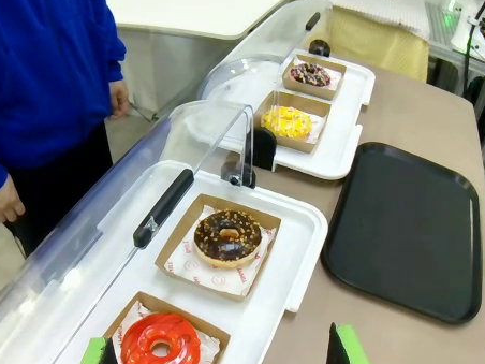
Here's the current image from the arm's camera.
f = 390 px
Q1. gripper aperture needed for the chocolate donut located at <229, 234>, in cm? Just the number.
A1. 9.0

